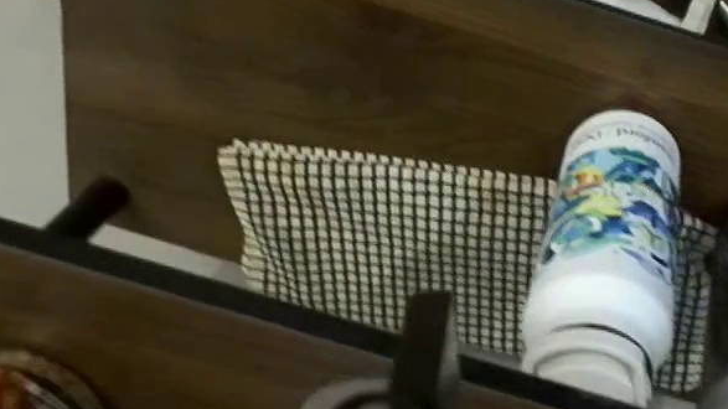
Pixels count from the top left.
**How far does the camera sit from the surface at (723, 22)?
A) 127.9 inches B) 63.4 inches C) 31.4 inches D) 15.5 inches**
C) 31.4 inches

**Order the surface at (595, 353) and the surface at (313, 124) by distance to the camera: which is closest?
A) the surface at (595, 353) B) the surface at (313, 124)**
A) the surface at (595, 353)

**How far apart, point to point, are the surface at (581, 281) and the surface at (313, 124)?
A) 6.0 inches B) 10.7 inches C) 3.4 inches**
B) 10.7 inches

